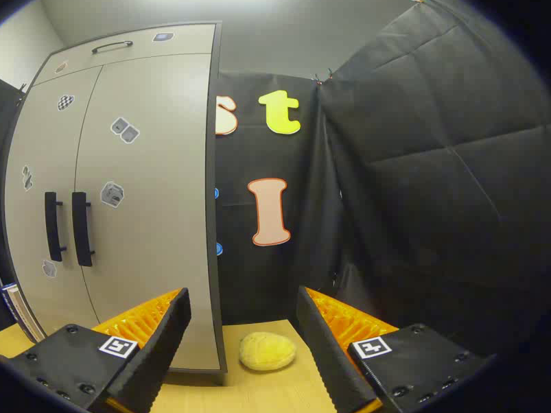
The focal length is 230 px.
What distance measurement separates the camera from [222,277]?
2.779 ft

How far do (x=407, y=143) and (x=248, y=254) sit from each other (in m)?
0.739

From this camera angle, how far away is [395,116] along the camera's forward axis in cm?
55.9

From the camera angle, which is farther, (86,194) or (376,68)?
(376,68)

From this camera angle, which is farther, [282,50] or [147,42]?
[282,50]

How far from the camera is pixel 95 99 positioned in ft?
0.867

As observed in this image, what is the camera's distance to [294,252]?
93.5 cm

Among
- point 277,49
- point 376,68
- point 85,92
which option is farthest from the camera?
point 277,49

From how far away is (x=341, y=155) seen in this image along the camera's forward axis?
874mm

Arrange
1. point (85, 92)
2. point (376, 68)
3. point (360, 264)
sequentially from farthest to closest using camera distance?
point (360, 264)
point (376, 68)
point (85, 92)

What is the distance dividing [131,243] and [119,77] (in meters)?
0.362

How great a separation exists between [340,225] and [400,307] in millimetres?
474

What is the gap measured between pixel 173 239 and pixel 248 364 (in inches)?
20.31

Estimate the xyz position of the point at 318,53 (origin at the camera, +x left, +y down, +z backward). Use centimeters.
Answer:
(-29.5, -100.8, -98.7)

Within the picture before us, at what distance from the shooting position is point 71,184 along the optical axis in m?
0.261

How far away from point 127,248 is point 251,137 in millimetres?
738

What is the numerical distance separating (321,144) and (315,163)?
0.109m

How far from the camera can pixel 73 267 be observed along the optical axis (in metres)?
0.261

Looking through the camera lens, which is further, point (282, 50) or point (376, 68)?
point (282, 50)

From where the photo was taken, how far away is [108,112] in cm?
27.4

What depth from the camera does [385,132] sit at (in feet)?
2.018

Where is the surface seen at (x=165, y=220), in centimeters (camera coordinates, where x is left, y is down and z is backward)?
(16.6, 2.6, -30.6)

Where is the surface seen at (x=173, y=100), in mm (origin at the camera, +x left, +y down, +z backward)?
(168, -205, -304)
